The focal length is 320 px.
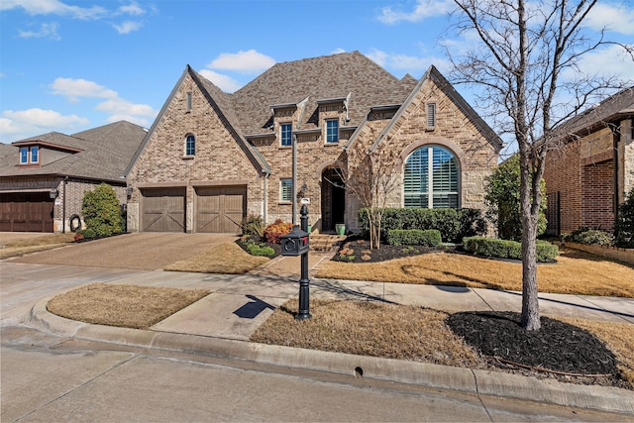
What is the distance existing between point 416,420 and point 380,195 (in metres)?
10.6

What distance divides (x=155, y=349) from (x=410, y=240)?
8948mm

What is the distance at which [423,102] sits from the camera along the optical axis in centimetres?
1338

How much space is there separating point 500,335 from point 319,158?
13735 millimetres

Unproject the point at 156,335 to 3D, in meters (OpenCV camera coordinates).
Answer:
(-2.35, 1.81, 4.62)

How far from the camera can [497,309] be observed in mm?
5633

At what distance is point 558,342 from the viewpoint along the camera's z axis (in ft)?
13.1

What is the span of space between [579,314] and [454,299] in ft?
6.45

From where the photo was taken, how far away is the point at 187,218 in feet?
57.8

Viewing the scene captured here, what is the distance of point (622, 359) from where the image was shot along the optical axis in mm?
3725

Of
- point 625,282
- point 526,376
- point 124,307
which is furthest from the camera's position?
point 625,282

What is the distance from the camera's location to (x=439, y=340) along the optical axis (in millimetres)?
4254

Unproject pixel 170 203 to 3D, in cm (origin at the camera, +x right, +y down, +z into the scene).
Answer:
(-841, -46, 1819)

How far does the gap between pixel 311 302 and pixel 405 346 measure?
2265mm

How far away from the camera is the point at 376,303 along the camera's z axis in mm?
5898

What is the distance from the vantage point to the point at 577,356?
3.71m

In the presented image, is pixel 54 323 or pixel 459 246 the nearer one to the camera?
pixel 54 323

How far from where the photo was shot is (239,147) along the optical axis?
17.0 metres

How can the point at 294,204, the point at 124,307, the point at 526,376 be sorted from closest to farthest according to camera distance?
the point at 526,376, the point at 124,307, the point at 294,204

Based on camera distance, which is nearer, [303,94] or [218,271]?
[218,271]

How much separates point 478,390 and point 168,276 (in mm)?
7826

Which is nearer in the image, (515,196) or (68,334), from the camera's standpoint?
(68,334)

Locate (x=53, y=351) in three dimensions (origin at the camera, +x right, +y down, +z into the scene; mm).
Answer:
(-3654, 1941, 4391)
